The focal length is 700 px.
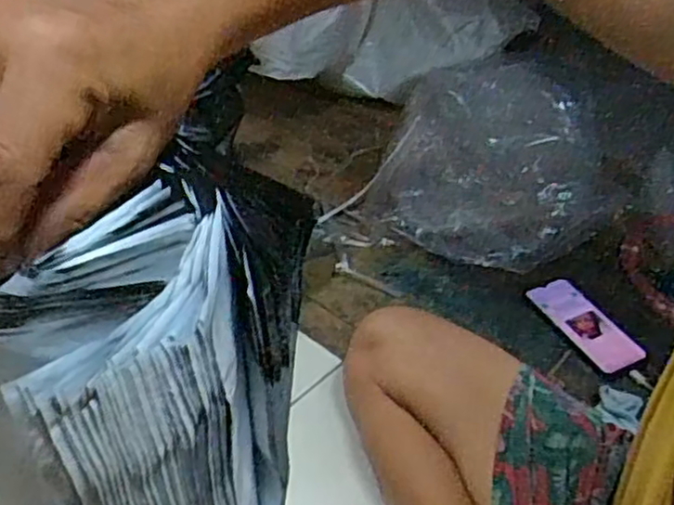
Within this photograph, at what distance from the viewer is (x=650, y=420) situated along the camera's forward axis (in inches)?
13.70

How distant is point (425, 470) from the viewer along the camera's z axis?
24.42 inches

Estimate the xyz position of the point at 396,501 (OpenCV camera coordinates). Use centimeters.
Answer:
(5.3, 22.0, 61.6)

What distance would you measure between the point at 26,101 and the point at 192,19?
3.29 inches

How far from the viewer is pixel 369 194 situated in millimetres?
1008

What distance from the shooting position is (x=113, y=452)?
21.7 cm

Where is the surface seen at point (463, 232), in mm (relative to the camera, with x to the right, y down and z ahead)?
(177, -28, 976)

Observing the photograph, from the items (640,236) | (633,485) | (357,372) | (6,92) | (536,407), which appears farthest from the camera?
(640,236)

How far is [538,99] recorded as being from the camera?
1.073 meters

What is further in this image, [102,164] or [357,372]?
[357,372]

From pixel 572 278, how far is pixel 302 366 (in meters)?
0.412

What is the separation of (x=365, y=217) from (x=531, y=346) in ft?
0.964

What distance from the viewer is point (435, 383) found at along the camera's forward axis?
2.156 feet

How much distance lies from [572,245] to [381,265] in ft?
0.880

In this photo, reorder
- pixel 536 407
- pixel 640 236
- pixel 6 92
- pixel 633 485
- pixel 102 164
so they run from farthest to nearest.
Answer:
pixel 640 236 > pixel 536 407 > pixel 633 485 > pixel 102 164 > pixel 6 92

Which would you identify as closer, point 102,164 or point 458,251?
point 102,164

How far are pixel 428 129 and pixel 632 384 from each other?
455 mm

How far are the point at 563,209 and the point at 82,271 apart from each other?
0.794 metres

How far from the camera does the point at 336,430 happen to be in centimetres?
75.0

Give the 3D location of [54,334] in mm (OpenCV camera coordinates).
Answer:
(-82, 24, 204)

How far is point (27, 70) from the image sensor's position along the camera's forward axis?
20.3 cm

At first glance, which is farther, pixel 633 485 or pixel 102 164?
pixel 633 485

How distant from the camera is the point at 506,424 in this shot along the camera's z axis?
618 millimetres
